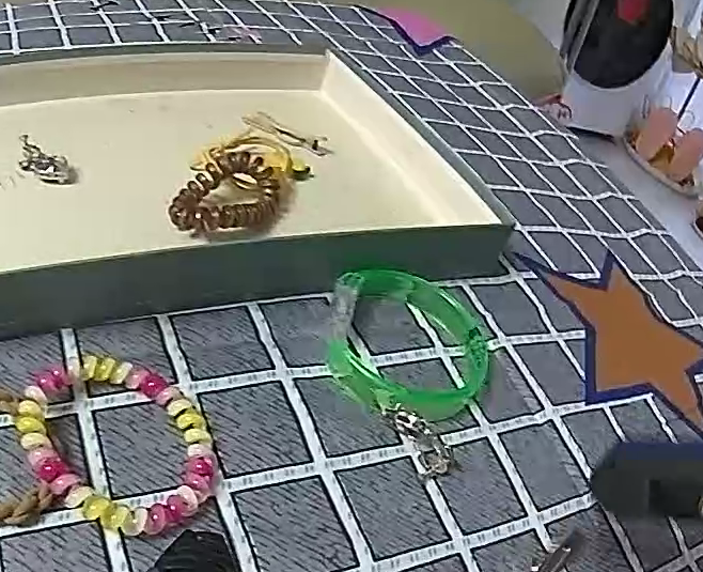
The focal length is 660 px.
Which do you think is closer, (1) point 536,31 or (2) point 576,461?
(2) point 576,461

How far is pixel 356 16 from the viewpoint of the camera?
0.67 metres

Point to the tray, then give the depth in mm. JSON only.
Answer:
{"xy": [165, 290], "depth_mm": 254}

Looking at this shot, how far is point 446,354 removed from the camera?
0.977 feet

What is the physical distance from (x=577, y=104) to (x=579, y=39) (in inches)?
20.80

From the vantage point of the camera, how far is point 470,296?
0.34m

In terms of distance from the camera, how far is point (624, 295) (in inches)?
15.63

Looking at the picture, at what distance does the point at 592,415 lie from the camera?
0.30m

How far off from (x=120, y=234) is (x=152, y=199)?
3.4 cm

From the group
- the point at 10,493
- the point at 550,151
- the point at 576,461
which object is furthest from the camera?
the point at 550,151

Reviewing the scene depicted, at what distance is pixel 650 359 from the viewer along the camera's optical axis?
13.96 inches

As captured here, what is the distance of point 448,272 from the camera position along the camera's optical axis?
33.6 centimetres

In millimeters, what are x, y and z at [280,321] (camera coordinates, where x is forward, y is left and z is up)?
(280, 30, -15)

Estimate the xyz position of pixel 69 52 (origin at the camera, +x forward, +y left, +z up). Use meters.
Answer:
(0.370, 0.163, 0.154)

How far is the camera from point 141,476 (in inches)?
8.06

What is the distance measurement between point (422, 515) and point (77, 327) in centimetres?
15.1

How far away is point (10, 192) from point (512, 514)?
0.27 m
